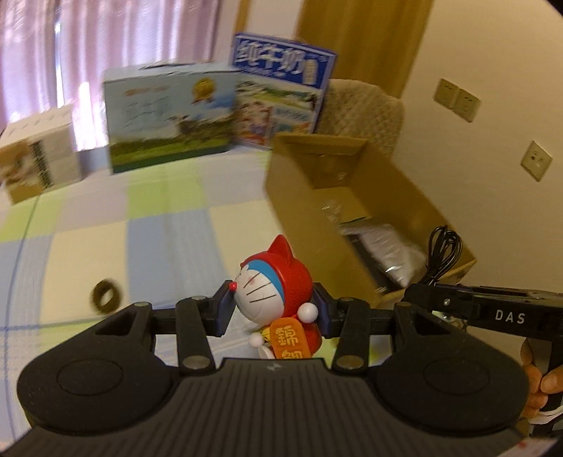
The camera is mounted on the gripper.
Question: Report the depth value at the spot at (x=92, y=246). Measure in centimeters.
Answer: 33.7

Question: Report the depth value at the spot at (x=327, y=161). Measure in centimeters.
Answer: 51.1

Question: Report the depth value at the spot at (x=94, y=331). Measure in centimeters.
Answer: 6.6

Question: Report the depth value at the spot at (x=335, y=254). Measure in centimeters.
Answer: 29.3

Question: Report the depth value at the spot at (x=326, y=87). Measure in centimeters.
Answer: 51.4

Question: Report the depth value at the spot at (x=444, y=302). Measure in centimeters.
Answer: 14.6

